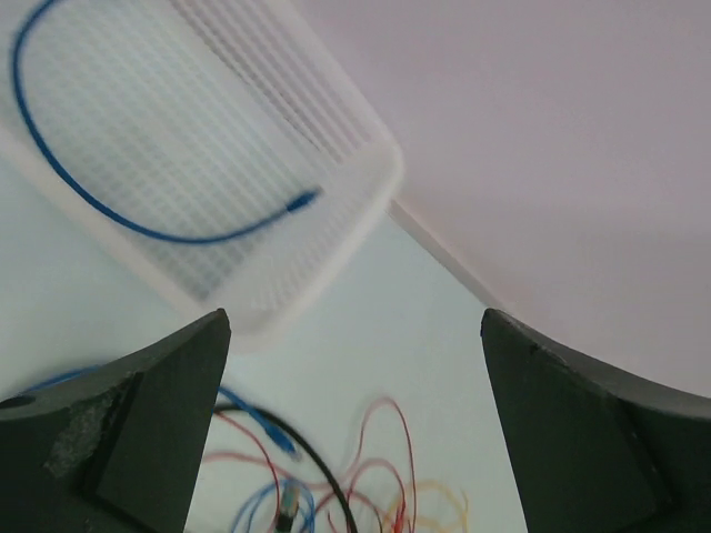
please estimate depth for the spot at x=501, y=281
No need to be exact. Answer: 61 centimetres
What's the length of the vector from the spot at x=164, y=77 to the spot at x=50, y=426? No need to be exact. Answer: 41 centimetres
How far away from the viewer does the spot at x=614, y=341 sit? No need to be exact. Answer: 61 centimetres
Which is closer to where the photo was taken from, the spot at x=553, y=378 or the spot at x=188, y=259? Answer: The spot at x=553, y=378
Determine whether the spot at x=50, y=426 is located at a distance greater than 4 centimetres from the camera. Reply YES or NO. Answer: YES
For the spot at x=164, y=77 and the spot at x=513, y=485, whose distance to the camera is larger? Answer: The spot at x=513, y=485
How far is the spot at x=188, y=259 located from the spot at x=513, y=485? No need to be exact. Answer: 50 centimetres
